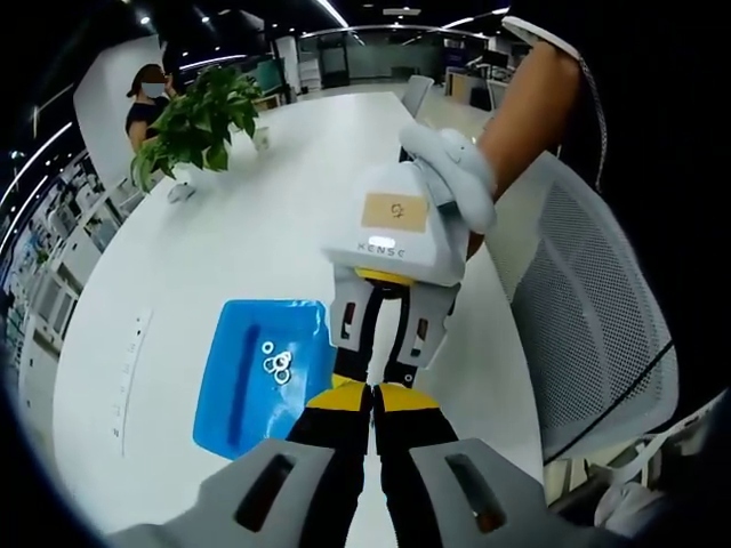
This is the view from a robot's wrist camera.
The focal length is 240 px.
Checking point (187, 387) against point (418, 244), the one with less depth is point (418, 244).
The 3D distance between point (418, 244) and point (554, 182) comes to 13 inches.
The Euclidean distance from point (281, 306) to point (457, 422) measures 8 inches.
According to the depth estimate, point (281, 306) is 9 inches from the camera.
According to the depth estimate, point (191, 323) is 11 inches from the camera.
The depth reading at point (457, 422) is 8 inches.
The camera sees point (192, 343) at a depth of 10 inches.
